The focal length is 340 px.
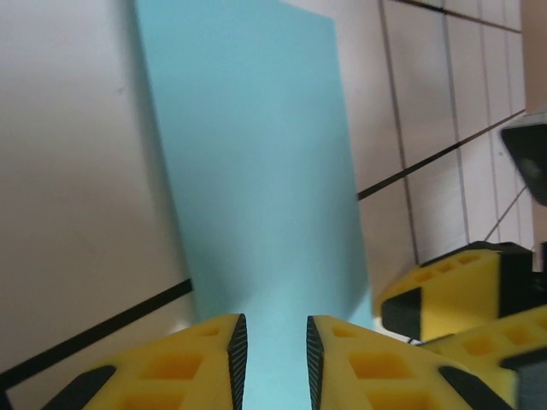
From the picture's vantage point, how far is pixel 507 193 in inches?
15.14

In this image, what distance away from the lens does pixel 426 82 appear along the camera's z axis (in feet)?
0.738

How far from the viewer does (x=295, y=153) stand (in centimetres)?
13.5

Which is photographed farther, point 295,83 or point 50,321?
point 295,83

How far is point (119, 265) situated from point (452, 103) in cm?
26.7

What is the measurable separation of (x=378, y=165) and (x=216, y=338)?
13.6 cm

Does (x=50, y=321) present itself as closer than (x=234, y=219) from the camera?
Yes

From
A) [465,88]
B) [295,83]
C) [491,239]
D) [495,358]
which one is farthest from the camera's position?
[491,239]

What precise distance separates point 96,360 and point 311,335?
5.4 centimetres

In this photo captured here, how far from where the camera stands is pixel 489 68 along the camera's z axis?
0.335 metres

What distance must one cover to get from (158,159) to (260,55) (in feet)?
0.185

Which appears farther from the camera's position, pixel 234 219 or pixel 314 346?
pixel 234 219

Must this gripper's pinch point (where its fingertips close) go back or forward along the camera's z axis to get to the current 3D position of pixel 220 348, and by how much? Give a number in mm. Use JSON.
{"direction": "back", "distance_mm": 23}

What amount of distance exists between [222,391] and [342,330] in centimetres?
3.1

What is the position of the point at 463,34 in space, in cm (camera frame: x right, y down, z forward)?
(16.1, -14.4, 28.0)

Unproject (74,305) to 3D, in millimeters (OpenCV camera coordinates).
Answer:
(-47, 24, 80)

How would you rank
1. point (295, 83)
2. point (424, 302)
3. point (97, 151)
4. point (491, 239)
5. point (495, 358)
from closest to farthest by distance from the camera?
1. point (97, 151)
2. point (495, 358)
3. point (295, 83)
4. point (424, 302)
5. point (491, 239)

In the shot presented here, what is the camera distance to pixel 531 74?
0.487 meters

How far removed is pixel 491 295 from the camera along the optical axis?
164 mm

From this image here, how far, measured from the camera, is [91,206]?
0.272 feet

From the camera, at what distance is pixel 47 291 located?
77mm

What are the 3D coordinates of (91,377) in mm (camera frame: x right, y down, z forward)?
(-32, 31, 60)

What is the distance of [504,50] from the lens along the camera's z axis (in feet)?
1.248

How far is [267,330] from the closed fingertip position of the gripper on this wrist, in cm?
3.3

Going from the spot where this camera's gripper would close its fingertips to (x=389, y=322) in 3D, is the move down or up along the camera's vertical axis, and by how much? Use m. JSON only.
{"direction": "down", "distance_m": 0.025}

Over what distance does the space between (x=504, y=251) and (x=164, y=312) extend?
0.161m

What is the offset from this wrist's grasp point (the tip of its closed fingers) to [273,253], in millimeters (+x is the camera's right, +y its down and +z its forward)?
(-1, -17, 33)
